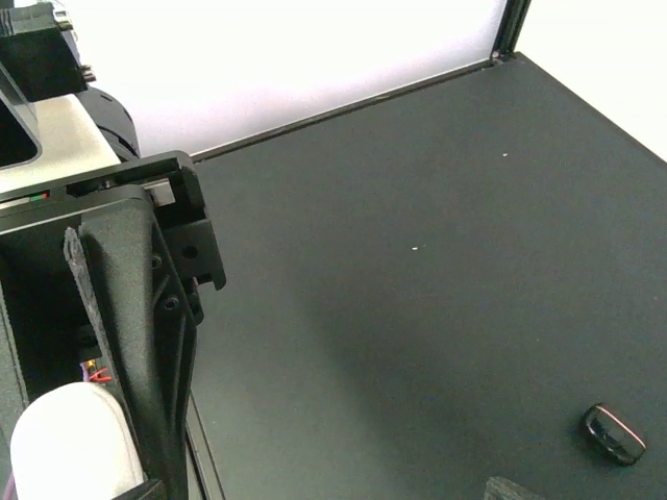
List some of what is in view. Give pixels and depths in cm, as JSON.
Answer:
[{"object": "case", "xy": [74, 448], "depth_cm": 10.5}]

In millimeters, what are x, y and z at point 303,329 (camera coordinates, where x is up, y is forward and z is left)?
(-90, 510, 34)

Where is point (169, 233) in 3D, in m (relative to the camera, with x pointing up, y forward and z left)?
(0.006, 0.157, 0.058)

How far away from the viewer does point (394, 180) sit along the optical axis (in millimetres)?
644

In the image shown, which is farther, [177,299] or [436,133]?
[436,133]

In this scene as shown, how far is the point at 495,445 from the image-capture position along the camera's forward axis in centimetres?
44.1

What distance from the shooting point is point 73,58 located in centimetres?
11.3

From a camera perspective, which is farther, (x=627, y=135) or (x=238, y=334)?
(x=627, y=135)

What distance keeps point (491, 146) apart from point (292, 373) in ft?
1.476

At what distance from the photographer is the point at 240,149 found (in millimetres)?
684

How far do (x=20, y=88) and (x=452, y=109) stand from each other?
70.5 centimetres

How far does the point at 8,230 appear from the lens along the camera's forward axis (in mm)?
130

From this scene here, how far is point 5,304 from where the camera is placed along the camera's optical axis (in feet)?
0.399

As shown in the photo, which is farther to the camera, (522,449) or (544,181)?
(544,181)

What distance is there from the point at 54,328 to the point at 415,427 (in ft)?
1.253

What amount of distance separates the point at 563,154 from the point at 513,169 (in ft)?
0.280

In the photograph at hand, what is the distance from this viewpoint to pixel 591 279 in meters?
0.551

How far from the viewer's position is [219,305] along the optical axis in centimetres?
52.6
